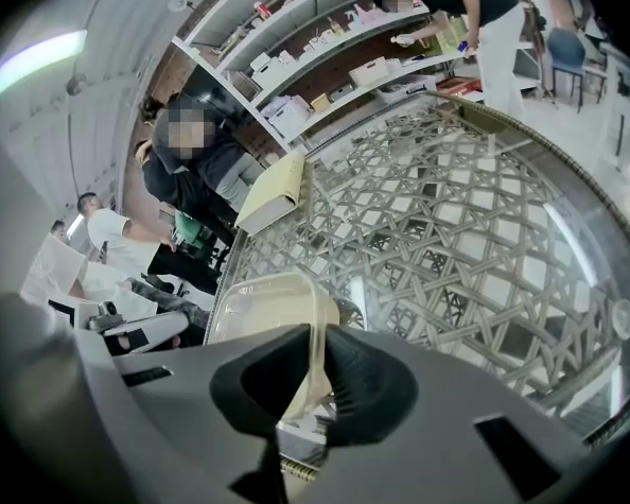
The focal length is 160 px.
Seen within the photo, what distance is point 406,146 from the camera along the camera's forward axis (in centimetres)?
20.6

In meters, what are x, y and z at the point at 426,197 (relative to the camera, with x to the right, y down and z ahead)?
(0.124, -0.060, 0.151)

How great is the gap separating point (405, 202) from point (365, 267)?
0.092m

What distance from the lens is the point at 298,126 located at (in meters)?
1.114

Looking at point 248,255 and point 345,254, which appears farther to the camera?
point 248,255

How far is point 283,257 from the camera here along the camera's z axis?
26.1 centimetres

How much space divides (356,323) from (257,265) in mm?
224

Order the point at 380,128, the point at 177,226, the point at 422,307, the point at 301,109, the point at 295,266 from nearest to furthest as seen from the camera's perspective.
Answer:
the point at 422,307 < the point at 295,266 < the point at 380,128 < the point at 301,109 < the point at 177,226

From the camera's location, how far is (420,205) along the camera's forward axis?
15.2 centimetres

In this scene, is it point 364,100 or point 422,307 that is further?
point 364,100

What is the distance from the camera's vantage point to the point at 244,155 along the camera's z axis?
35.13 inches

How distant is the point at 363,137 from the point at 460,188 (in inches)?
10.14

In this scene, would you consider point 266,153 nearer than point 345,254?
No

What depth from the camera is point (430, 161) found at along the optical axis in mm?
166

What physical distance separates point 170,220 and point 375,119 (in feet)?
11.503

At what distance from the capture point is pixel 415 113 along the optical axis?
233mm

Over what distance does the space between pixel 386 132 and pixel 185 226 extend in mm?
2148

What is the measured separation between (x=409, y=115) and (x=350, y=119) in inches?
66.14

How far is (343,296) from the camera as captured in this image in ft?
0.514

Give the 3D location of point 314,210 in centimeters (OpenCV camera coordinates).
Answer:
(-0.1, -7.2, 27.3)

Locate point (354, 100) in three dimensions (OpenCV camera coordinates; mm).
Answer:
(414, -1592, 1264)

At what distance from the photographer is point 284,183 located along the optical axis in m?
0.296

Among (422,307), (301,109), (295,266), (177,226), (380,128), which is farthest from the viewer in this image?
(177,226)
